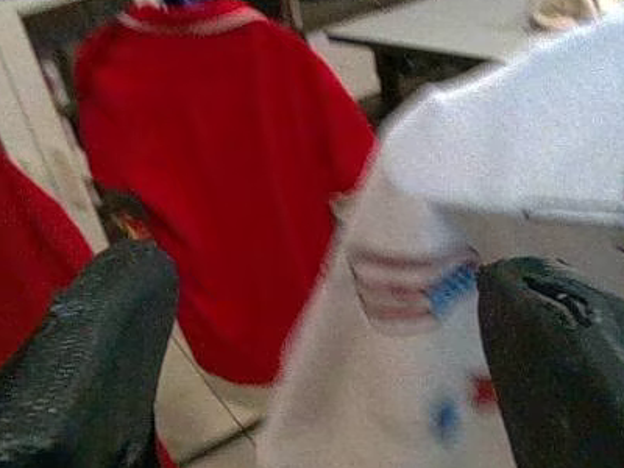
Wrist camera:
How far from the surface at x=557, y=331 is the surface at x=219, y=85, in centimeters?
79 centimeters
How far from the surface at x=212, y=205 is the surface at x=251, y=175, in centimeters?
8 centimeters
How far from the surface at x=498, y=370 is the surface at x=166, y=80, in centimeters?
80 centimeters
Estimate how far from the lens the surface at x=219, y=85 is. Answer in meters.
0.83 meters
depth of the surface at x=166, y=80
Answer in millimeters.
833 millimeters
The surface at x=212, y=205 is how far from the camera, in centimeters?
92 centimeters
